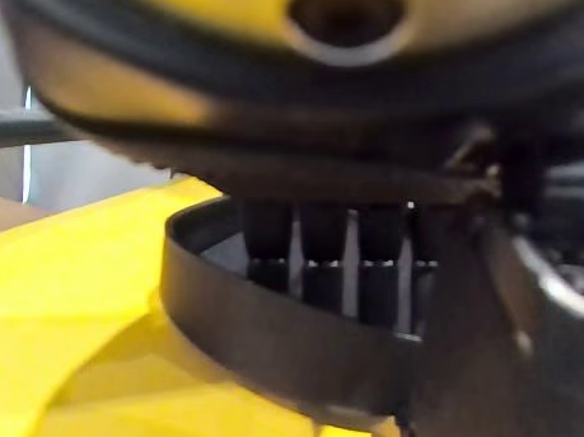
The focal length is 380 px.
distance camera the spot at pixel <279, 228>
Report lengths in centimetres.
Approximately 12.6 centimetres

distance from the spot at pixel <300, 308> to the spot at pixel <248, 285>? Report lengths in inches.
Approximately 0.6 inches

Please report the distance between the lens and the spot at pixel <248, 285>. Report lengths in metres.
Approximately 0.104 metres

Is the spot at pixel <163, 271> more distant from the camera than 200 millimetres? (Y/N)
N

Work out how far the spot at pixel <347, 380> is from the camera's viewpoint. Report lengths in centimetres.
Approximately 9.7 centimetres

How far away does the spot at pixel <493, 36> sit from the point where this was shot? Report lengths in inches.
Approximately 1.7 inches

